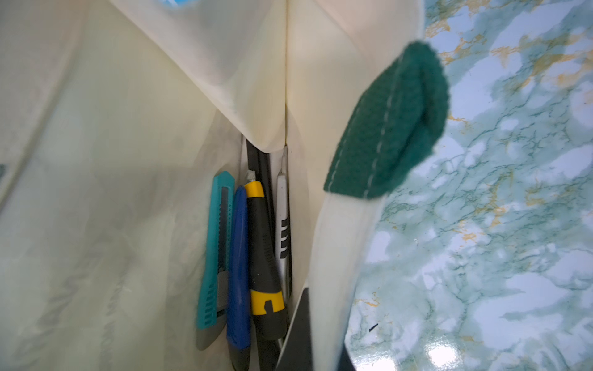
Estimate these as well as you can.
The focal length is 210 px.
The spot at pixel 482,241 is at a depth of two hundred seventeen millimetres.
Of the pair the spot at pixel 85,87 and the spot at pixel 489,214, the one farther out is the spot at pixel 489,214.
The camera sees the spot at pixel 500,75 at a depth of two hundred twenty-nine millimetres.
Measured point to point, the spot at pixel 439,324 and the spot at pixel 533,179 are one hundred seventy-one millimetres apart.
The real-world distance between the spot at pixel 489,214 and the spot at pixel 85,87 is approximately three hundred fourteen millimetres.
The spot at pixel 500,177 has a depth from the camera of two hundred twenty millimetres.
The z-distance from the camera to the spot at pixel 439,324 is two hundred sixteen millimetres.
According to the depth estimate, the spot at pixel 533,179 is two hundred fifteen millimetres from the camera.
